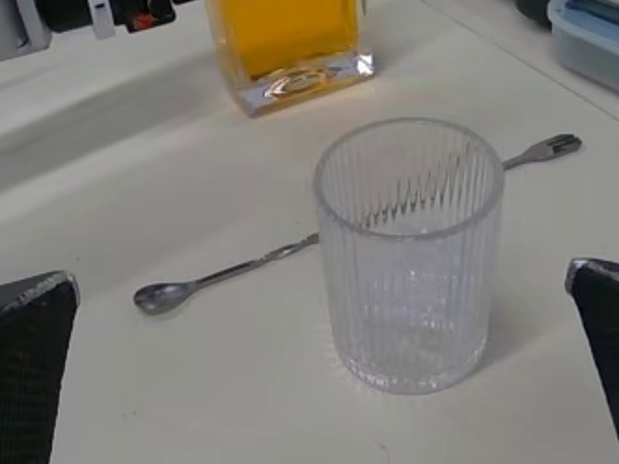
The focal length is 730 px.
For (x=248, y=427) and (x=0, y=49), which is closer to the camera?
(x=248, y=427)

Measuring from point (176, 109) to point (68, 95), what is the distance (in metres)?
0.08

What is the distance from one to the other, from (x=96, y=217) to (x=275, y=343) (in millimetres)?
138

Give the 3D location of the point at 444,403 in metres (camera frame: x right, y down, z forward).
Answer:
(0.055, 0.071, 0.306)

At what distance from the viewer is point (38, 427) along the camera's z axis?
8.3 cm

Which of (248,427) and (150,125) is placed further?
(150,125)

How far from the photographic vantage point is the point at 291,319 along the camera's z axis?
1.125 feet

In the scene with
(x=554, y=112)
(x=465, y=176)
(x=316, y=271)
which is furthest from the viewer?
(x=554, y=112)

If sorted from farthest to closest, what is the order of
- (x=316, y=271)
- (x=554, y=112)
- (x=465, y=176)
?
(x=554, y=112), (x=316, y=271), (x=465, y=176)

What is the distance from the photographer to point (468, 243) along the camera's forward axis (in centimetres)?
25.3

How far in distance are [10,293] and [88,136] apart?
40.1 cm

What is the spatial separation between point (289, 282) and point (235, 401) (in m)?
0.07

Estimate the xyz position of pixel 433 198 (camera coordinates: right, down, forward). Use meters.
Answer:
(0.049, -0.014, 0.297)

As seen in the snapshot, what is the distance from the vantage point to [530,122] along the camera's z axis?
0.43m

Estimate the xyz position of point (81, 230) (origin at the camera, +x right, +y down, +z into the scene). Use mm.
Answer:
(-126, -1, 396)

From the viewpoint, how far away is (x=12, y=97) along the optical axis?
50.2 centimetres

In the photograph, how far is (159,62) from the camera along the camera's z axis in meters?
0.52

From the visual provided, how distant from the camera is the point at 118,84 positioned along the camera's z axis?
0.50 meters

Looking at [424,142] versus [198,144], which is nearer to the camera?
[424,142]

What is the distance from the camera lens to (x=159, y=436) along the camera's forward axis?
0.991 ft

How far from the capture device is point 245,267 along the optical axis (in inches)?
14.44

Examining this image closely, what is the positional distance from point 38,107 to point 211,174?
0.15 meters

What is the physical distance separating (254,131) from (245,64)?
4.1 centimetres
